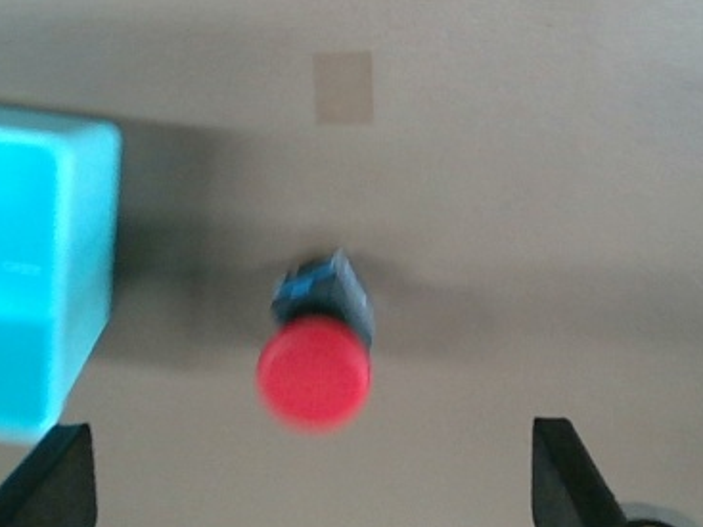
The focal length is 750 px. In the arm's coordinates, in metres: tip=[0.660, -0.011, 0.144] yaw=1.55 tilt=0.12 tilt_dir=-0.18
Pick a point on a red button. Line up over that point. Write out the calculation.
Red button: at (313, 370)
Where the gripper would land: (346, 229)
Offset right in the picture ≈ -0.008 m
Offset up in the picture ≈ -0.025 m
Picture right, in the arm's axes = (cos(yaw), sin(yaw)) = (cos(1.55), sin(1.55)) = (0.021, 1.000)
Picture up, in the arm's axes = (-sin(yaw), cos(yaw)) = (-1.000, 0.021)
Move = offset right × picture right + offset up × picture up = -0.008 × (0.021, 1.000) + (-0.025) × (-1.000, 0.021) = (0.025, -0.009) m
Target = tip + move = (0.660, -0.011) + (0.025, -0.009) = (0.685, -0.020) m
Distance to move = √(0.025² + (-0.009)²) = 0.027 m
Lined up before moving (within 0.02 m)? 0.027 ≥ 0.02, so no
